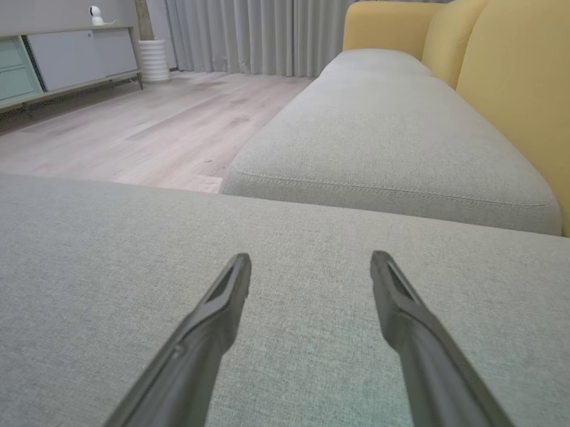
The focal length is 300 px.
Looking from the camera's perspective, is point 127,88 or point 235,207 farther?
point 127,88

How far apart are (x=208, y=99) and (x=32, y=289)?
2.485m

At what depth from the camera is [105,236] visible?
26.3cm

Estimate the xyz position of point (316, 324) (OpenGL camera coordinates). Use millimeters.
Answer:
(19, -67, -174)

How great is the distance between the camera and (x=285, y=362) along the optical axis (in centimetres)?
15.4

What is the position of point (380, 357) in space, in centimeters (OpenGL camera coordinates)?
(5.2, -7.9, -15.4)

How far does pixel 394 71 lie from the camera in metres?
1.230

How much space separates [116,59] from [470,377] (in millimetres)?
3028

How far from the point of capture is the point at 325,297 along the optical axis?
193 millimetres

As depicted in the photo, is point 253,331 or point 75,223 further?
point 75,223

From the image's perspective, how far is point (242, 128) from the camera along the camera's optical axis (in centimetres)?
179.6

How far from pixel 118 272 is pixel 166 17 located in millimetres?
4038

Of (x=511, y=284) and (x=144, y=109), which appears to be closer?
(x=511, y=284)

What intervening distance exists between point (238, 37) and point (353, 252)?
3739 millimetres

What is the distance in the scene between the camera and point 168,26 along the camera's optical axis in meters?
3.467

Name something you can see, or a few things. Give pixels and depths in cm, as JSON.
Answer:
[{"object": "yellow sofa", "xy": [553, 86], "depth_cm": 52.4}]

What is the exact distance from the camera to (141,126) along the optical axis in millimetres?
1842

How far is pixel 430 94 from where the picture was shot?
2.794 ft
